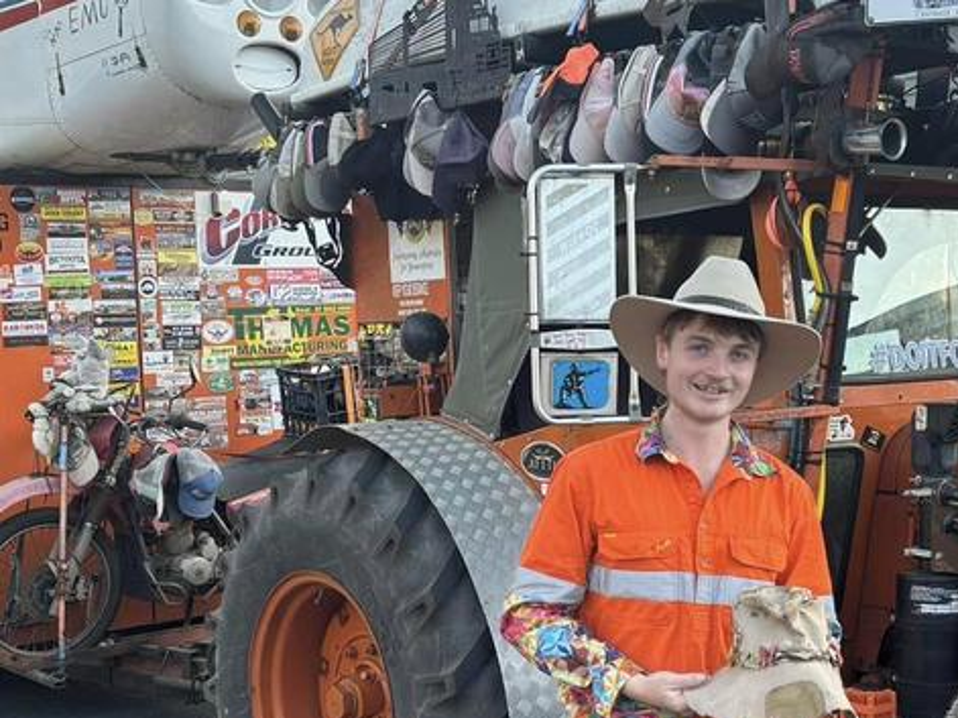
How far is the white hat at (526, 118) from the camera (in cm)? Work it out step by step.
Opposite edges: (532, 71), (525, 181)
True size ~ 29.3 cm
Apparent size = sqrt((532 - 525)**2 + (181 - 71)**2) = 110 px
Focal length ~ 1460 px
Distance from the camera = focal length * true size / apparent size = 1460 * 29.3 / 110 = 388.9 cm
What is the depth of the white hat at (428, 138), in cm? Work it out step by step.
Opposite edges: (432, 94), (414, 189)
True size ~ 28.1 cm
Apparent size = sqrt((432 - 414)**2 + (189 - 94)**2) = 97 px
Distance from the camera = focal length * true size / apparent size = 1460 * 28.1 / 97 = 422.9 cm
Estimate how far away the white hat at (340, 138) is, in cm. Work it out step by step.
Opposite edges: (343, 112), (338, 164)
True size ~ 16.6 cm
Apparent size = sqrt((343 - 338)**2 + (164 - 112)**2) = 52 px
Distance from the camera = focal length * true size / apparent size = 1460 * 16.6 / 52 = 466.1 cm
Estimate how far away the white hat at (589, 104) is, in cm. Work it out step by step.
Opposite edges: (604, 57), (590, 165)
True size ~ 27.4 cm
Apparent size = sqrt((604 - 590)**2 + (165 - 57)**2) = 109 px
Distance from the camera = focal length * true size / apparent size = 1460 * 27.4 / 109 = 367.0 cm
